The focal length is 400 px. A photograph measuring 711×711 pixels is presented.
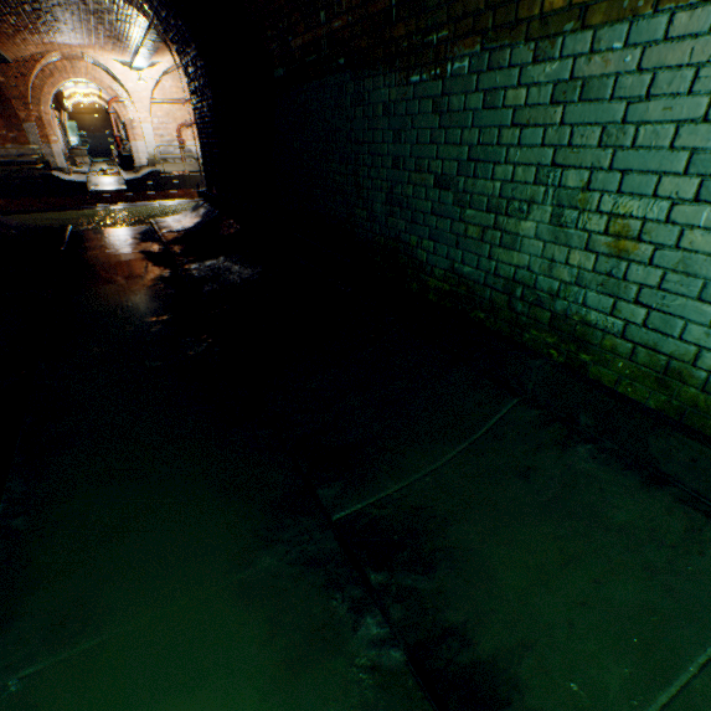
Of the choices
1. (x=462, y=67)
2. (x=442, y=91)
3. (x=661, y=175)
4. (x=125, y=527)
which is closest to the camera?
(x=661, y=175)

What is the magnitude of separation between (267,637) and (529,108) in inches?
114

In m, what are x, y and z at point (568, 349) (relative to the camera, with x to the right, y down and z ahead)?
(1.21, -0.03, 2.32)

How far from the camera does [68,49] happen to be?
641 inches

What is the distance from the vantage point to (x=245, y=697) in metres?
1.47

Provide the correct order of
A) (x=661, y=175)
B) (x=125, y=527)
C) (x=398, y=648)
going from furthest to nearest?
(x=125, y=527), (x=661, y=175), (x=398, y=648)

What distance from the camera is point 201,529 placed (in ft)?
6.98

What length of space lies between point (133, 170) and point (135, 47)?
9.97 m

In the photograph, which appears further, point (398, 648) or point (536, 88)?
point (536, 88)

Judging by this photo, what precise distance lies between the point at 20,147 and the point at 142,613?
24828 mm

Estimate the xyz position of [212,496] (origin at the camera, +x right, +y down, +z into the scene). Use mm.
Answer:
(-864, 858, 2330)

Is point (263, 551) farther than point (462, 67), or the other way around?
point (462, 67)

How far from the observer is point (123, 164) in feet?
72.9

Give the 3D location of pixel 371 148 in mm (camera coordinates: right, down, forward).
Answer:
(131, -1793, 3542)

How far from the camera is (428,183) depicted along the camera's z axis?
3.02 meters

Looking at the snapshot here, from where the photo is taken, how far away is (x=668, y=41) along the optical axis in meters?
1.66

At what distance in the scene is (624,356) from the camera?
81.1 inches

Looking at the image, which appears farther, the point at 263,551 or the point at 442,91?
the point at 442,91

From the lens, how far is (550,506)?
6.47 feet

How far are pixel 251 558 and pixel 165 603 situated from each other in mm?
420

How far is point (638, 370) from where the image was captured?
202 cm

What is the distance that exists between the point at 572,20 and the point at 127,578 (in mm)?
3385

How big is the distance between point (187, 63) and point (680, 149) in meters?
9.61
